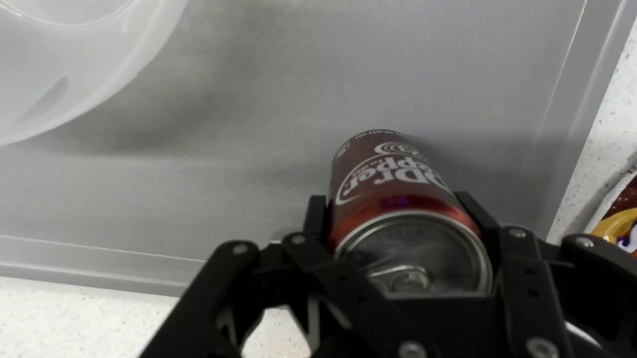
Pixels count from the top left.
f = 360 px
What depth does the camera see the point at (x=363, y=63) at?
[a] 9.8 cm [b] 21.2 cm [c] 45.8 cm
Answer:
b
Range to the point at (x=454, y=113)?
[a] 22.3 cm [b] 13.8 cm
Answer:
a
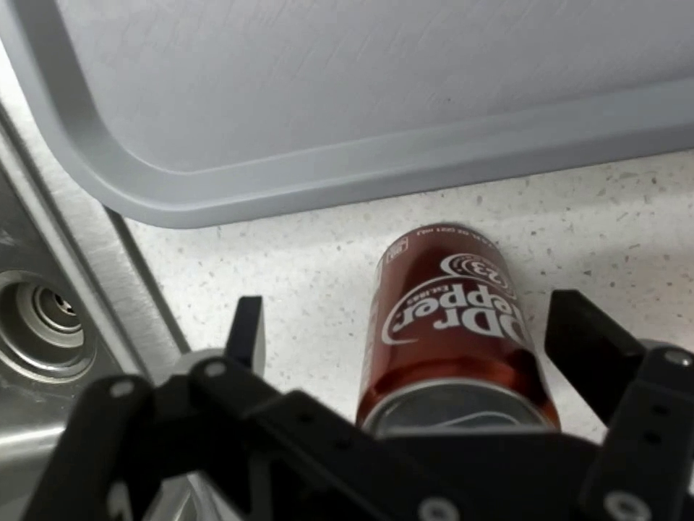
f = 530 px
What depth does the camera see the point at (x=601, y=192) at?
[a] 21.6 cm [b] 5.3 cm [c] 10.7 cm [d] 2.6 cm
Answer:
a
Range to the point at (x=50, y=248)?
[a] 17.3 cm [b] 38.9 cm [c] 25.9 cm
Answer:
c
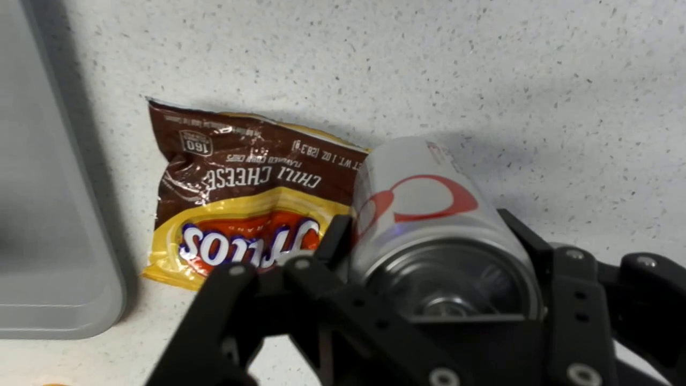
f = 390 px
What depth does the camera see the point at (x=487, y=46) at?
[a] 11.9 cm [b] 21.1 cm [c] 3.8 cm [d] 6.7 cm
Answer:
b
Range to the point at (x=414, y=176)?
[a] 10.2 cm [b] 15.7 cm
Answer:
b
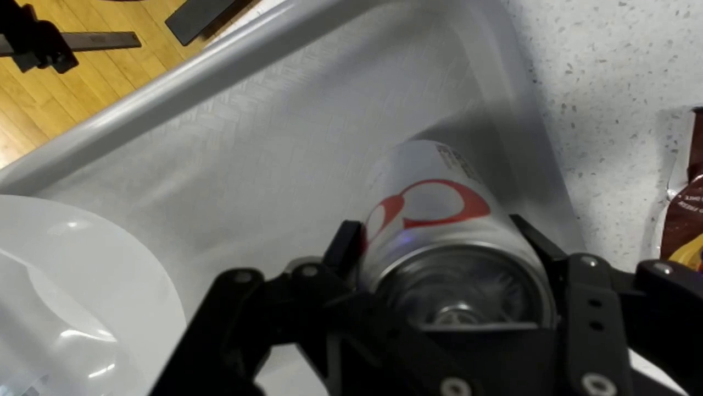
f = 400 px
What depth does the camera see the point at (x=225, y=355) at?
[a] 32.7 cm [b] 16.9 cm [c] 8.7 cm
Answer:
c
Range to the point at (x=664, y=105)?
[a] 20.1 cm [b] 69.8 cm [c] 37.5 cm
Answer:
a
